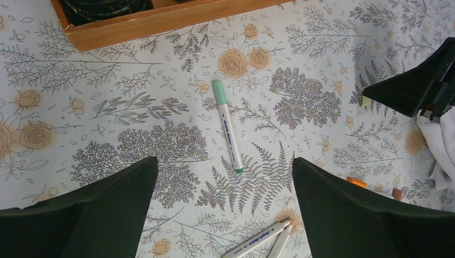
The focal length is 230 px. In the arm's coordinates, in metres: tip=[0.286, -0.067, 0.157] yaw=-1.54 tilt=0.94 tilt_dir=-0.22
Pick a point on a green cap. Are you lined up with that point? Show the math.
Green cap: at (217, 84)
Going straight down, the gripper lands at: (188, 149)
Offset right in the image: about 0.034 m
Offset up in the image: about 0.083 m
Image right, in the arm's axes = (cos(yaw), sin(yaw)) = (cos(-1.54), sin(-1.54)) = (0.031, -1.000)
Image up, in the arm's axes = (-sin(yaw), cos(yaw)) = (1.000, 0.031)
Move = offset right * image right + offset up * image up = 0.034 * (0.031, -1.000) + 0.083 * (1.000, 0.031) = (0.084, -0.031) m
New position = tip + move = (0.286, -0.067) + (0.084, -0.031) = (0.370, -0.098) m
Distance to move = sqrt(0.084^2 + (-0.031)^2) = 0.090 m
Lined up (within 0.02 m)? 0.090 >= 0.02, so no
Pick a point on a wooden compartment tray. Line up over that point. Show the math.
Wooden compartment tray: at (174, 14)
Going straight down, the gripper lands at: (188, 149)
Offset right in the image: about -0.023 m
Offset up in the image: about 0.148 m
Image right, in the arm's axes = (cos(yaw), sin(yaw)) = (cos(-1.54), sin(-1.54)) = (0.031, -1.000)
Image up, in the arm's axes = (-sin(yaw), cos(yaw)) = (1.000, 0.031)
Move = offset right * image right + offset up * image up = -0.023 * (0.031, -1.000) + 0.148 * (1.000, 0.031) = (0.147, 0.028) m
New position = tip + move = (0.286, -0.067) + (0.147, 0.028) = (0.433, -0.039) m
Distance to move = sqrt(0.147^2 + 0.028^2) = 0.150 m
Lined up already (within 0.02 m)? 0.150 >= 0.02, so no
